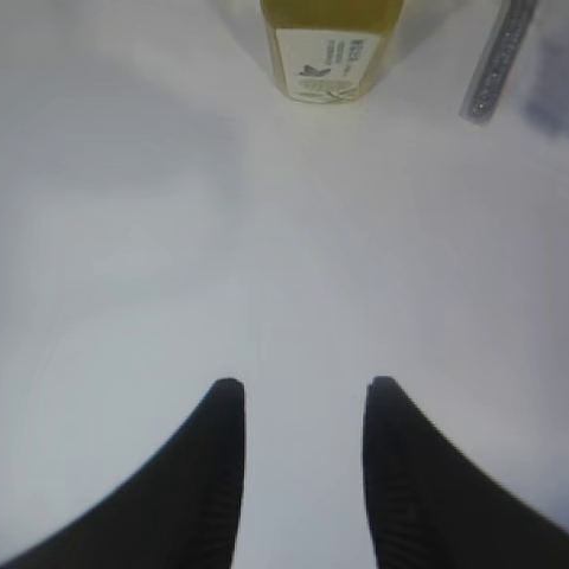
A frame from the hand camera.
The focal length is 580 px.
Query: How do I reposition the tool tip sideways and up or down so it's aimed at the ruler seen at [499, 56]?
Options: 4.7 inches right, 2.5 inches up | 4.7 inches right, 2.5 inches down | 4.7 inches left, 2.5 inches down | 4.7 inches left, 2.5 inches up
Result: 4.7 inches right, 2.5 inches up
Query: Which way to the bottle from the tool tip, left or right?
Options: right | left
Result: right
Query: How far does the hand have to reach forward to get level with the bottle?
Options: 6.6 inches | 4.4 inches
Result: 6.6 inches
